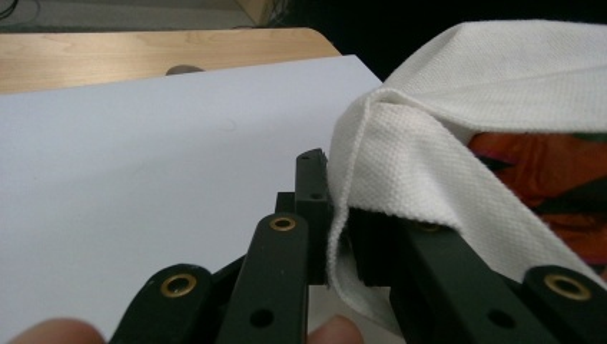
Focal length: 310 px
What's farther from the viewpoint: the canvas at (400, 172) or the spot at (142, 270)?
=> spot at (142, 270)
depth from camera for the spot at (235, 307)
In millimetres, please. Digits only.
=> 51
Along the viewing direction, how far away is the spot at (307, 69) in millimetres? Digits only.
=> 376
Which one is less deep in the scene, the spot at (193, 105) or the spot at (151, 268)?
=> spot at (151, 268)
